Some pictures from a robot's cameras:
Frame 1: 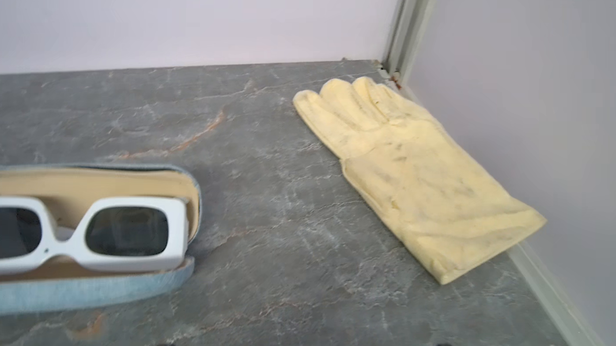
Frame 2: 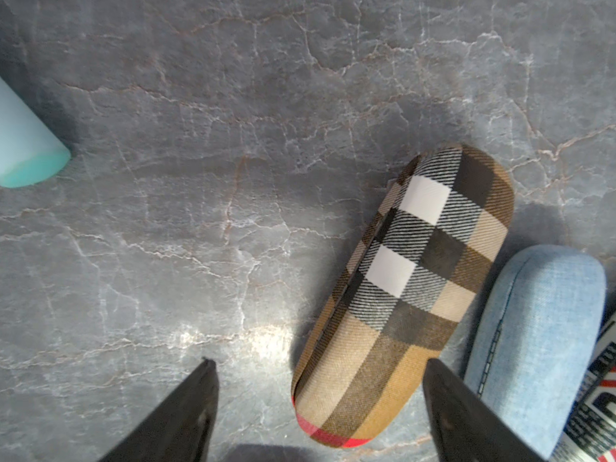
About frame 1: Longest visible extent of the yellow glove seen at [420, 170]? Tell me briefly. Along its longest axis, the yellow glove seen at [420, 170] measures 25.0 centimeters.
